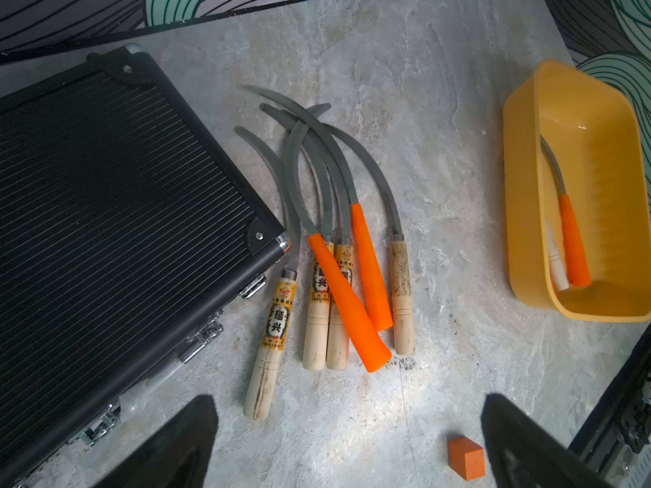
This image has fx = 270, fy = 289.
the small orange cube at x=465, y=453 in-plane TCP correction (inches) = right: 5.4, then down: 10.2
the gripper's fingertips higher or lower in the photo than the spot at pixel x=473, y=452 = higher
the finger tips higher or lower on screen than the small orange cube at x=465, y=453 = higher
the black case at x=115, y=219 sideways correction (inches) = left: 6.9
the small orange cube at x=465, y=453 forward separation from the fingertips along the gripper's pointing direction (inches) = 4.8
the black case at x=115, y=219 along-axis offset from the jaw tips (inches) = 5.2
